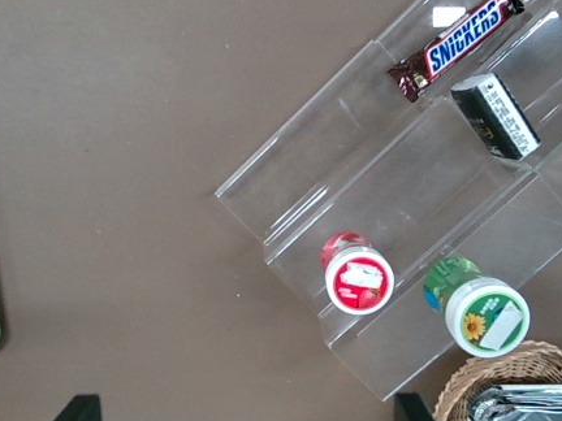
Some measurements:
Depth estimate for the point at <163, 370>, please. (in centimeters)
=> ~60 centimeters
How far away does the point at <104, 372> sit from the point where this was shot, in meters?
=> ~0.60 meters
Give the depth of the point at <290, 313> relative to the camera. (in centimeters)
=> ~59 centimeters
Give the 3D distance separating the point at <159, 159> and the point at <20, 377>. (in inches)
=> ~13 inches
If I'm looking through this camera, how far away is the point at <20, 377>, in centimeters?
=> ~60 centimeters
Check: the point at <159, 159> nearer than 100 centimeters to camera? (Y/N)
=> Y
